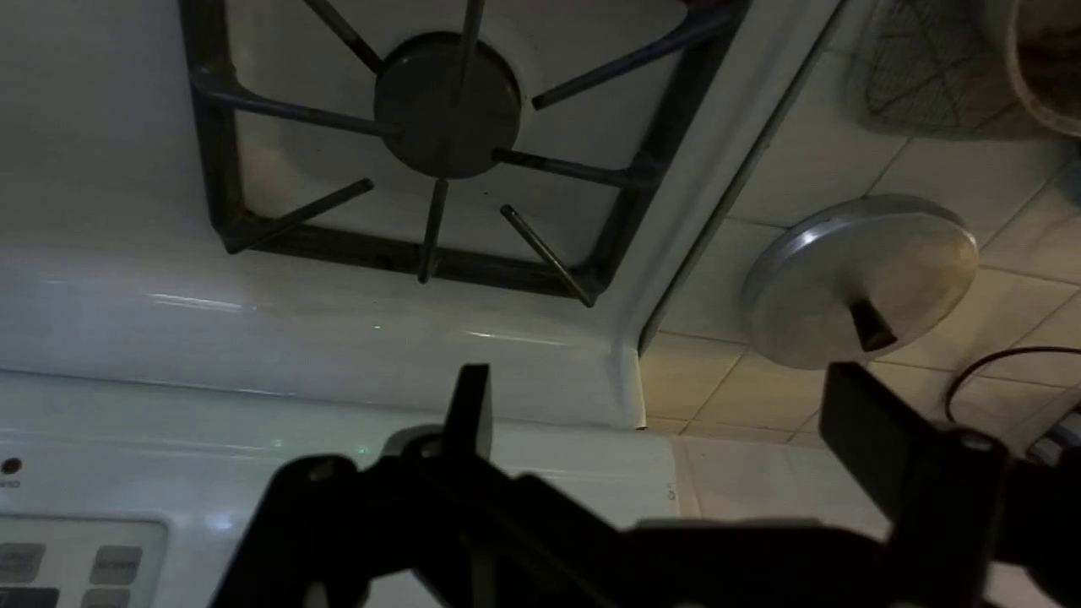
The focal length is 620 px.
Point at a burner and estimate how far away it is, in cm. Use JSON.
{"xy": [452, 133], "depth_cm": 34.5}
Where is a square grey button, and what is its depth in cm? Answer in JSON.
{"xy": [118, 558], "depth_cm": 28.9}
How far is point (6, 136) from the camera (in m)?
0.34
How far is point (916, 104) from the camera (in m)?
0.35
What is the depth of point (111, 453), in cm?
30.4
